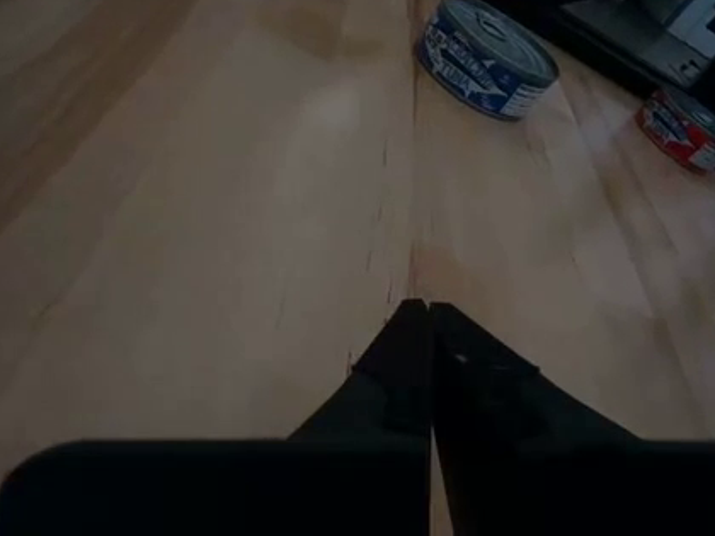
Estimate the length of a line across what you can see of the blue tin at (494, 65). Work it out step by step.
Real size ≈ 7.8 cm
Edges: (427, 24), (542, 94)
Apparent size = √((542 - 427)² + (94 - 24)²) = 135 px
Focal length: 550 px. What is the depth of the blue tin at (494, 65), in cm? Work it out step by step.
Depth = focal length × real size / apparent size = 550 × 7.8 / 135 = 31.8 cm
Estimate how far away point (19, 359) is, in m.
0.112
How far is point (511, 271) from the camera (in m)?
0.226
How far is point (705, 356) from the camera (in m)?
0.260
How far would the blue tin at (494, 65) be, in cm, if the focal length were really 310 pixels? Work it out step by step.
Depth = focal length × real size / apparent size = 310 × 7.8 / 135 = 17.9 cm
